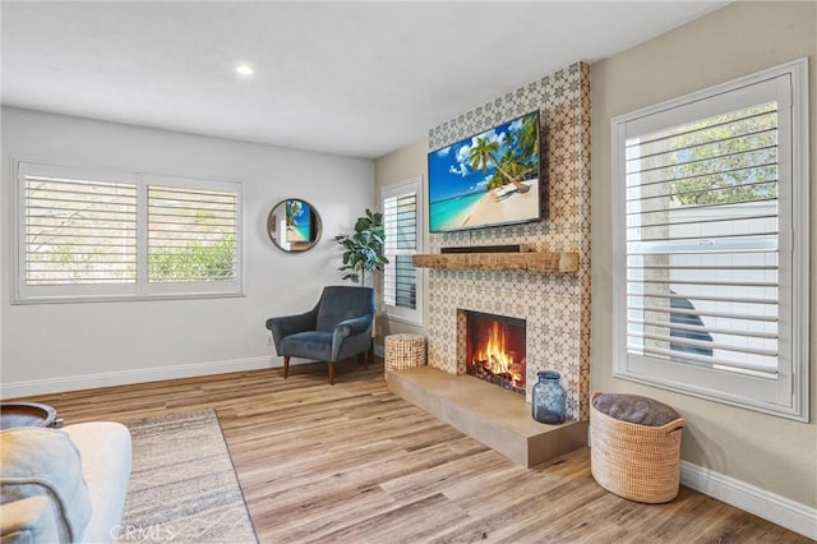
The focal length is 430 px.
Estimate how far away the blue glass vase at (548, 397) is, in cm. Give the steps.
Edge pixels: (548, 369), (548, 424)
Physical size ≈ 34.5 cm
Size in pixels = 424 − 369 = 55 px
Depth = focal length × physical size ÷ size in pixels = 430 × 34.5 ÷ 55 = 269.7 cm
